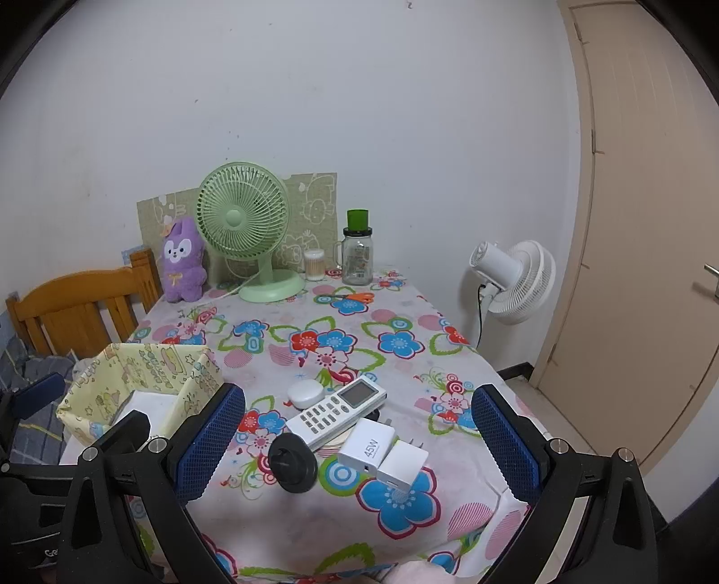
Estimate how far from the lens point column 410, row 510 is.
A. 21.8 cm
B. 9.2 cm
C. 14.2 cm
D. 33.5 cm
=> A
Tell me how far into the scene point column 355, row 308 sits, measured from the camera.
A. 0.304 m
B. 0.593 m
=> B
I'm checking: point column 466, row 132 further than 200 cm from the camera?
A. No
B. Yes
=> A
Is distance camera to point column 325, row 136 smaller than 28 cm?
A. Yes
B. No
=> B
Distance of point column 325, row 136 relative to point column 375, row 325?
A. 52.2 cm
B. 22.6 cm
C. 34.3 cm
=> A
